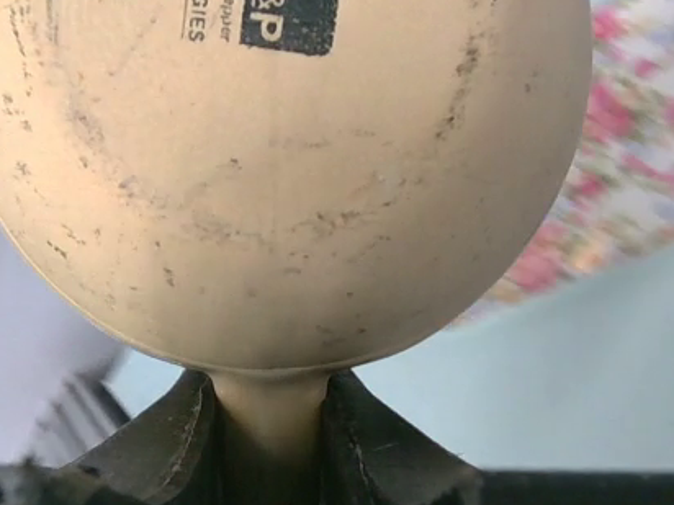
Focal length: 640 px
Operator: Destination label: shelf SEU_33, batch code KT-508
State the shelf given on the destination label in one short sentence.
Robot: The shelf is SEU_33.
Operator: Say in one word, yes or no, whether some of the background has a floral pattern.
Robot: Yes
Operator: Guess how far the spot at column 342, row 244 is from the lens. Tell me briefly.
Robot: Approximately 8 cm.
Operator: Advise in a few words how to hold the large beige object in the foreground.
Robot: Grip its narrow stem firmly.
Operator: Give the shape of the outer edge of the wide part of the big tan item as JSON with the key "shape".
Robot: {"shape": "rounded"}
